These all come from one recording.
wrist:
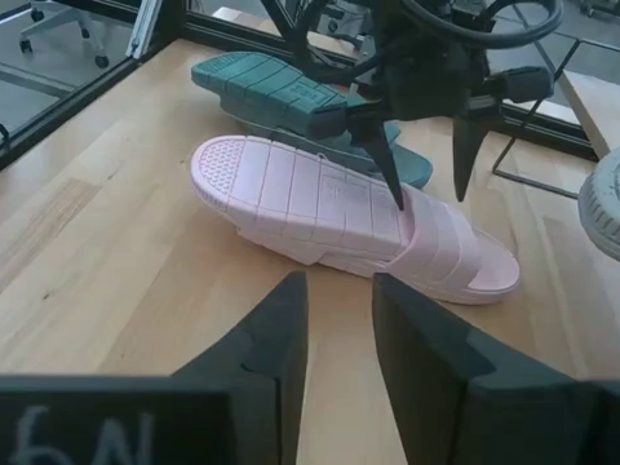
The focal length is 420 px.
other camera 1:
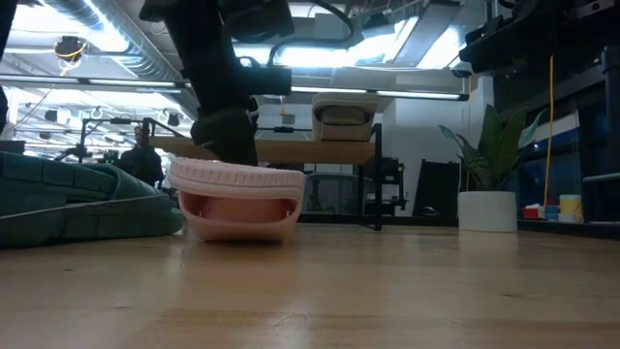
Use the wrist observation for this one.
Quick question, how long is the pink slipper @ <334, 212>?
317 mm.
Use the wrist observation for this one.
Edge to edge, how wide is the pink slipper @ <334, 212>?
About 92 mm, judging by the image.
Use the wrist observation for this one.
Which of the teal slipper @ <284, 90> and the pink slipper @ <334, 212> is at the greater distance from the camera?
The more distant is the teal slipper.
